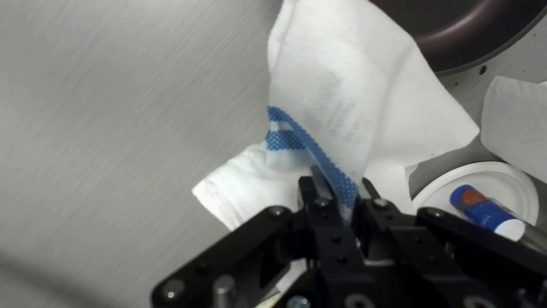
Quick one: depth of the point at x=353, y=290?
75 mm

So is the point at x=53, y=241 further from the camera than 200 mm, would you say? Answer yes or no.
yes

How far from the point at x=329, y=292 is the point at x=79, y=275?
539 mm

